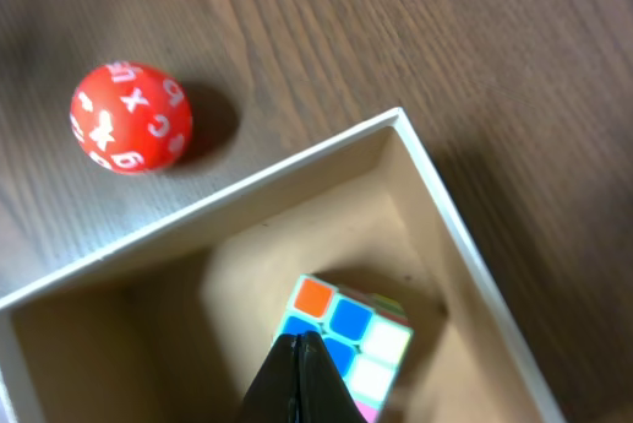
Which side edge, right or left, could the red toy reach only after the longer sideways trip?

right

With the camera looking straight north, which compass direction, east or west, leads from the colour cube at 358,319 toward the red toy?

west

